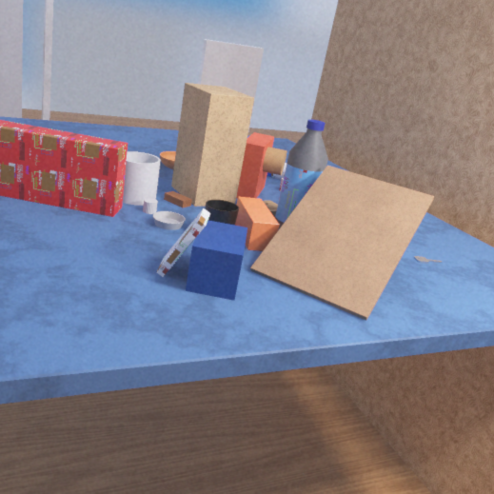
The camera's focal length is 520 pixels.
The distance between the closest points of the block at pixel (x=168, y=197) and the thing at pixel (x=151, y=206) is 58 mm.
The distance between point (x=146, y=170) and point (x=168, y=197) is 83 mm.
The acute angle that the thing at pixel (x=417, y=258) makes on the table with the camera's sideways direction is 8°.
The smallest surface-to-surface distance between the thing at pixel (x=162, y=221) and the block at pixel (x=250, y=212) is 95 mm.
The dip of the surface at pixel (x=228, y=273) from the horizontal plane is 90°.
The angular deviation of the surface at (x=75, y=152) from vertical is 0°.
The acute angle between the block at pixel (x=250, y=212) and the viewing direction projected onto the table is 17°.
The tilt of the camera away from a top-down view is 67°.
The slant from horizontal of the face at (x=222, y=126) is 90°.
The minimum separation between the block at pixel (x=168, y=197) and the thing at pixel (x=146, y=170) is 16 mm.
